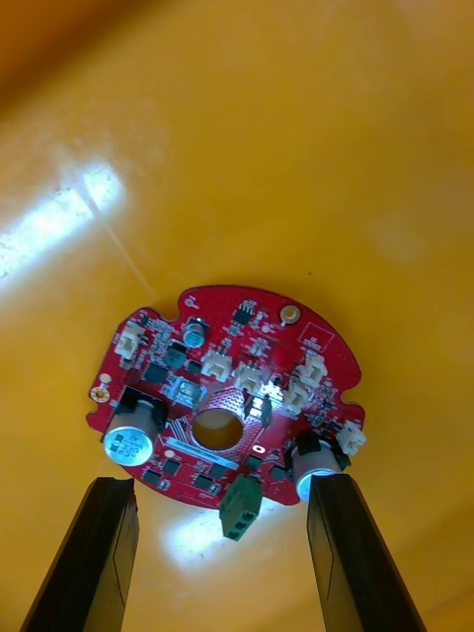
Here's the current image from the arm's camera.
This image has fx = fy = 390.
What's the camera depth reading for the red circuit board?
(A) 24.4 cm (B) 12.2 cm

(B)

